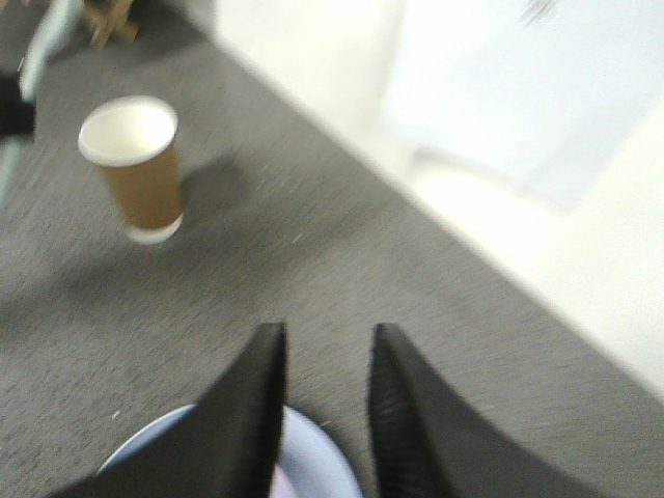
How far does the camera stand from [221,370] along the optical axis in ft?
1.658

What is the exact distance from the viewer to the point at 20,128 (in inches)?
11.70

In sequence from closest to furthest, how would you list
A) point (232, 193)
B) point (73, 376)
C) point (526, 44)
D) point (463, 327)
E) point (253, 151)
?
point (526, 44) < point (73, 376) < point (463, 327) < point (232, 193) < point (253, 151)

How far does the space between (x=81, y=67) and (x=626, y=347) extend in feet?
2.764

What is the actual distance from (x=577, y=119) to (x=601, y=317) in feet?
0.665

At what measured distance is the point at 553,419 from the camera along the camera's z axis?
1.650ft

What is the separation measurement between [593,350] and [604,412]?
0.212ft

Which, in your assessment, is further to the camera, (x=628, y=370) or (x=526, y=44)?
(x=628, y=370)

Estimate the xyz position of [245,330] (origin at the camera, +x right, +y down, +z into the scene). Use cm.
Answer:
(-9.5, 10.2, 53.9)

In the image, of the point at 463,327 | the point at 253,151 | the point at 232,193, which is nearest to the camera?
the point at 463,327

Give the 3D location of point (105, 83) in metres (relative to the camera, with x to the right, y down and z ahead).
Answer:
(-0.358, -0.232, 0.804)

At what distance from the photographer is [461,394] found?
0.512 m

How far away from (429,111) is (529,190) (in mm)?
121

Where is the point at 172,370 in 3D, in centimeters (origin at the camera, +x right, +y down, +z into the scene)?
(-15.7, 13.4, 49.9)

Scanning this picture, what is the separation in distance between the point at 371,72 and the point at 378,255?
0.704 ft

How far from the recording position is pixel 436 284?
0.603m

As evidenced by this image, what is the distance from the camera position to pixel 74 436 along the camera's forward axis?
0.448m

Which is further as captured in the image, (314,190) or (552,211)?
(314,190)

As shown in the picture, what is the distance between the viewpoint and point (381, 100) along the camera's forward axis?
0.595 meters

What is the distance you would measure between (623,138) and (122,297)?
1.622 ft

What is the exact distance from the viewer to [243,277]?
58.5 cm

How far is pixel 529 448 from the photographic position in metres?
0.481

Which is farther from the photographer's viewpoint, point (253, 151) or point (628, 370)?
point (253, 151)
